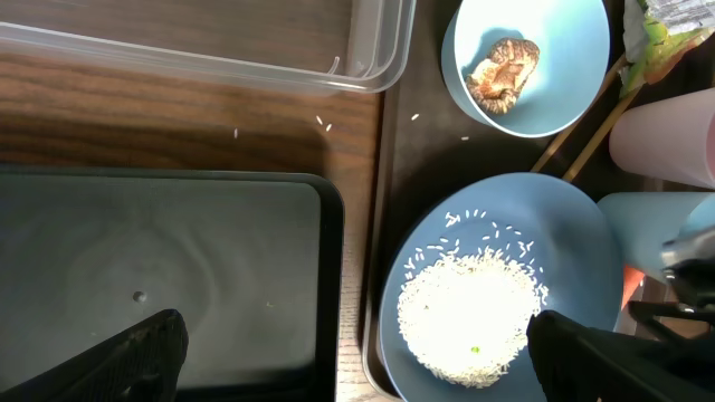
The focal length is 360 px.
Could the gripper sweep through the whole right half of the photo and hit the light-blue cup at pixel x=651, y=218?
yes
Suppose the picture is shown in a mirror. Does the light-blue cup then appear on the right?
no
